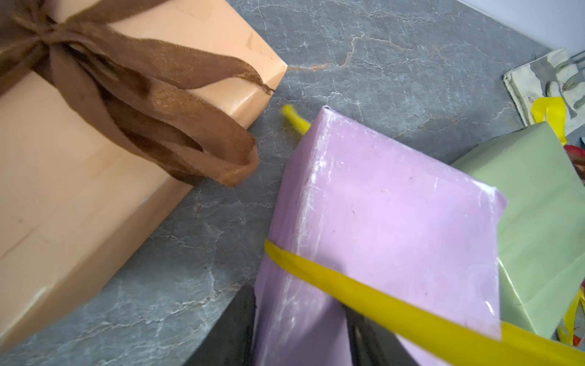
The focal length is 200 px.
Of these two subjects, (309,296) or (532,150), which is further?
(532,150)

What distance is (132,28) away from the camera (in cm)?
9.6

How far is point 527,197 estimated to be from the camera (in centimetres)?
18.1

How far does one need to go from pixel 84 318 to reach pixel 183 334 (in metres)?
0.056

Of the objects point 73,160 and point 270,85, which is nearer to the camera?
point 73,160

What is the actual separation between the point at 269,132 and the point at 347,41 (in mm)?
144

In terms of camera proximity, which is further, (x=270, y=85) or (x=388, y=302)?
(x=270, y=85)

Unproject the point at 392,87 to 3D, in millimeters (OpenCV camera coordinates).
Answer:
(115, -103, 244)

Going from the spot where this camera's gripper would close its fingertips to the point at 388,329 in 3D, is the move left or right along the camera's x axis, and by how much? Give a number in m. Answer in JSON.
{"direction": "right", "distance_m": 0.031}

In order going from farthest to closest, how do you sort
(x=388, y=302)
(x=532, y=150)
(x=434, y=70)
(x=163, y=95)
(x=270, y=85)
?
1. (x=434, y=70)
2. (x=532, y=150)
3. (x=270, y=85)
4. (x=163, y=95)
5. (x=388, y=302)

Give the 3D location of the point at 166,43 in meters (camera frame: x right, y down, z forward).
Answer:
(-0.061, -0.061, 0.098)

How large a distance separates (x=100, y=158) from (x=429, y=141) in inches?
11.60

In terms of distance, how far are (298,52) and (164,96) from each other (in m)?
0.157

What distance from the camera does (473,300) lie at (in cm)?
10.3

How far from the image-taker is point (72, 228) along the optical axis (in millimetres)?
80

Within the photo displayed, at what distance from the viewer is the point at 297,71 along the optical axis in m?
0.203

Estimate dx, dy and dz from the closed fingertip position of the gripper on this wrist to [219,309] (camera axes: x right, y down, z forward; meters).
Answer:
(-0.054, 0.035, 0.050)

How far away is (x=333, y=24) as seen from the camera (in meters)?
0.230

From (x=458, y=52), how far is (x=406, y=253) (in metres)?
0.347

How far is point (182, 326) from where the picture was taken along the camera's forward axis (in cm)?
13.6

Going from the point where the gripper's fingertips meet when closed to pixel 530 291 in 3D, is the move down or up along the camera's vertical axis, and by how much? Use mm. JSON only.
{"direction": "down", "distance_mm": 30}

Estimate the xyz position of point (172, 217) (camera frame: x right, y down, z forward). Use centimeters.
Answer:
(-8.7, 2.4, 14.6)

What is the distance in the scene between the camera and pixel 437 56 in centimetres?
28.5

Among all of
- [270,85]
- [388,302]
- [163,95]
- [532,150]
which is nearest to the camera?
[388,302]

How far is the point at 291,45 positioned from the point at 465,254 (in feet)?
0.697

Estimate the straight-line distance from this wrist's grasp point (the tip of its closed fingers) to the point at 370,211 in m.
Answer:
0.051

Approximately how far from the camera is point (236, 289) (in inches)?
5.92
